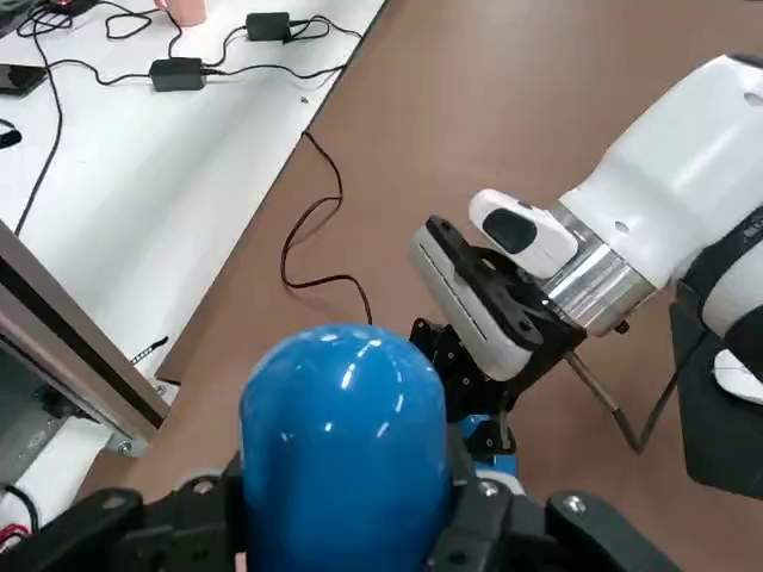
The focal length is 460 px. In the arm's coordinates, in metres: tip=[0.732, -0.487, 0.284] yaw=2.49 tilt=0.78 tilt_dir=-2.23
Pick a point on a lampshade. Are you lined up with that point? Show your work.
Lampshade: at (339, 440)
Spot straight below the gripper: (359, 442)
Error right in the picture ≈ 0.000 m
Error up in the picture ≈ -0.020 m
Picture right, in the arm's axes = (cos(yaw), sin(yaw)) = (cos(2.49), sin(2.49)) = (-0.795, 0.606)
Picture up, in the arm's axes = (-sin(yaw), cos(yaw)) = (-0.606, -0.795)
Move = error right × picture right + error up × picture up = 0.000 × (-0.795, 0.606) + (-0.020) × (-0.606, -0.795) = (0.012, 0.016) m
Target = tip + move = (0.732, -0.487) + (0.012, 0.016) = (0.744, -0.471) m
Distance to move = √(0.012² + 0.016²) = 0.02000 m
Lined up (within 0.02 m)? 0.02000 ≥ 0.02, so no
